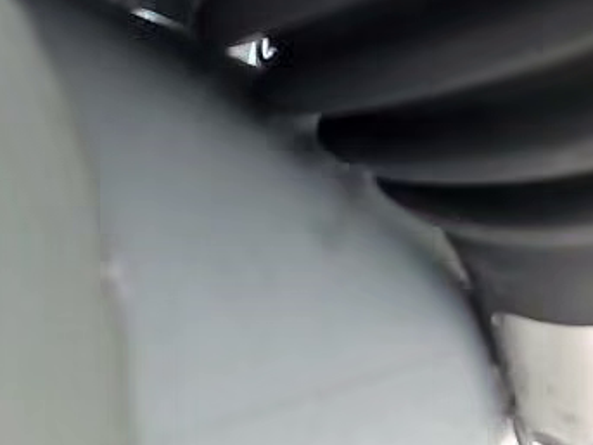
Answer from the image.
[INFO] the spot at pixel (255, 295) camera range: 6 centimeters
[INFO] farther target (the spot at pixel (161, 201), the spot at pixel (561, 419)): The spot at pixel (561, 419)
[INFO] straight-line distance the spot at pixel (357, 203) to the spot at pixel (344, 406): 3 centimeters
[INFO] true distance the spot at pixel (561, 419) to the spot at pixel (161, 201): 8 centimeters
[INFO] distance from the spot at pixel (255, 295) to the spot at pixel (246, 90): 3 centimeters
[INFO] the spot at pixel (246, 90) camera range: 7 centimeters
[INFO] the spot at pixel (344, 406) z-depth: 7 centimeters
